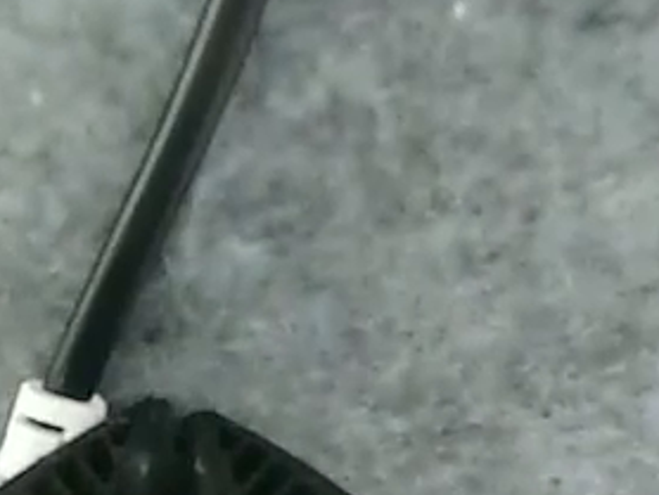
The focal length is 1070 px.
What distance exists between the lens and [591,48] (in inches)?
4.39

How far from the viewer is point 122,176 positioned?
109mm

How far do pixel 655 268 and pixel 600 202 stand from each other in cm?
1.0

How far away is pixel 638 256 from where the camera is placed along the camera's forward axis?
4.68 inches

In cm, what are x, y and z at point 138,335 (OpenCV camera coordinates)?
(-2.1, 1.0, 11.4)

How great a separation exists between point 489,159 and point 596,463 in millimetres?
39

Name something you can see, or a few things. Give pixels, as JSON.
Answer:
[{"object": "black cable", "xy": [214, 53]}]

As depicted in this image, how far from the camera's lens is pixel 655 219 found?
11.8 cm

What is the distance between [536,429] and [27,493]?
5.7cm

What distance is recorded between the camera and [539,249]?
117 millimetres

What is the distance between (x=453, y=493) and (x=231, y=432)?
0.03 m

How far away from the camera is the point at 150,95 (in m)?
0.11

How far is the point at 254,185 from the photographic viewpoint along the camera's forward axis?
11.1 cm

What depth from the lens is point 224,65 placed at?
10.6 centimetres

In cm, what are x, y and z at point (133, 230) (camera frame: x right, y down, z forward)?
(-2.0, -0.2, 11.0)
